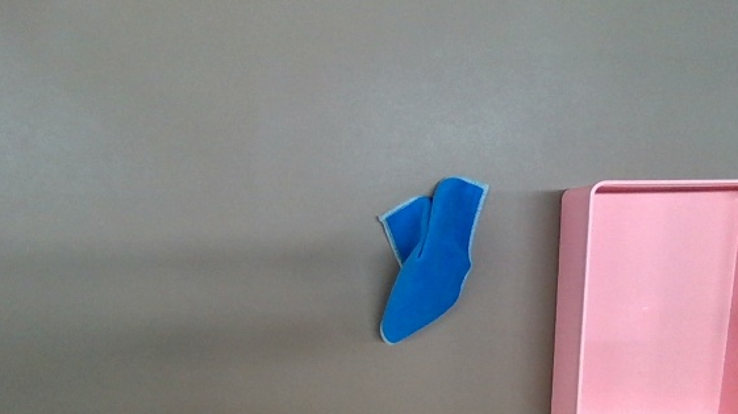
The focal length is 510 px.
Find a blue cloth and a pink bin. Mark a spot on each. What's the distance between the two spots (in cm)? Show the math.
Blue cloth: at (429, 230), depth ~ 60.2 cm
Pink bin: at (674, 358), depth ~ 64.8 cm
Offset across the image ~ 35.7 cm
Depth offset = 64.8 - 60.2 = 4.6 cm
Straight-line distance = sqrt(offset across the image**2 + depth offset**2) = sqrt(35.7**2 + 4.6**2) = 36.0 cm
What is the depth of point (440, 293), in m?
0.614
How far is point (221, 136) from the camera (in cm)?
58.9
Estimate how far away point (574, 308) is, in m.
0.564
